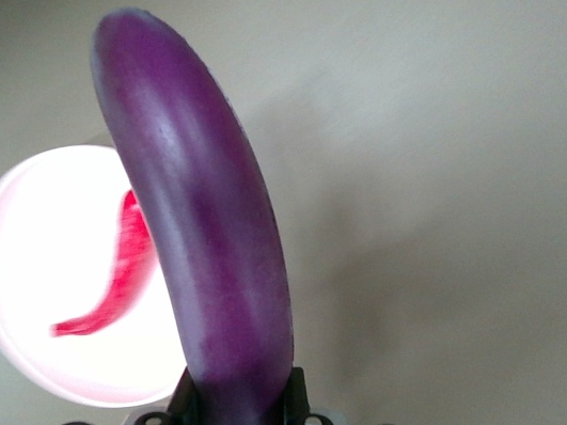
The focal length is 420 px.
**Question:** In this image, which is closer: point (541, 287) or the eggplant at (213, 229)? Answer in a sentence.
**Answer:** Checking point (541, 287) against the eggplant at (213, 229), the one with less depth is the eggplant at (213, 229).

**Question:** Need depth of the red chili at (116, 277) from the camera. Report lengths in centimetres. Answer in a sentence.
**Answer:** The distance from the camera to the red chili at (116, 277) is 28.0 centimetres.

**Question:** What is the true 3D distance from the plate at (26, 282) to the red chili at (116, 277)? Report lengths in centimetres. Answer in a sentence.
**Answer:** Measured in 3D, the distance from the plate at (26, 282) to the red chili at (116, 277) is 9.5 centimetres.

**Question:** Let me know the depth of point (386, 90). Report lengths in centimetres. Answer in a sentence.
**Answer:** Along the camera's viewing axis, point (386, 90) is 26.9 centimetres out.

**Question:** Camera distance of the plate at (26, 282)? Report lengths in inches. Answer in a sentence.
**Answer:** The distance between the lens and the plate at (26, 282) is 12.4 inches.

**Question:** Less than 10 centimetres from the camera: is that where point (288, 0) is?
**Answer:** No.

